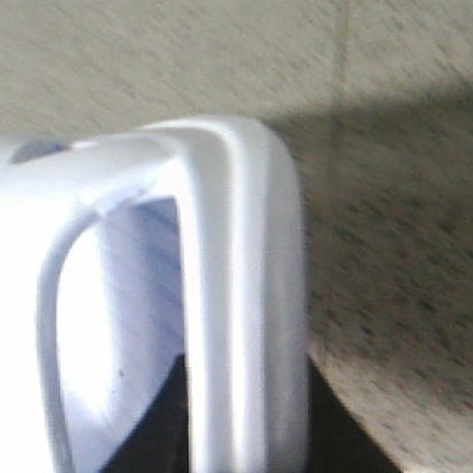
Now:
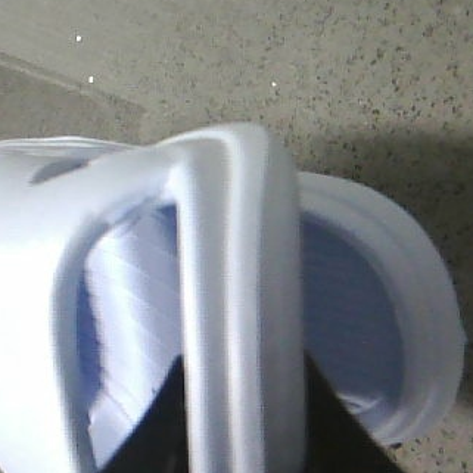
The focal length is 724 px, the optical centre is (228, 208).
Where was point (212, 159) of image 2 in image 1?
moved
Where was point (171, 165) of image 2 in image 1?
moved
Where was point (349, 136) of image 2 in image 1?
hidden
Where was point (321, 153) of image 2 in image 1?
hidden
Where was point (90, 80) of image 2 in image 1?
out of view
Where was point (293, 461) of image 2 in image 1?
on the gripper
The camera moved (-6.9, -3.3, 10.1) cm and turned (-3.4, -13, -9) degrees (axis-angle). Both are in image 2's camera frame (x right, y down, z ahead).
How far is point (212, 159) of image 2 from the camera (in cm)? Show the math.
In image 1: it moved, so can't triangulate
Depth by eye ≈ 10.2 cm
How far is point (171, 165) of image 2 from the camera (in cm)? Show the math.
In image 1: it moved, so can't triangulate
Depth by eye ≈ 10.9 cm
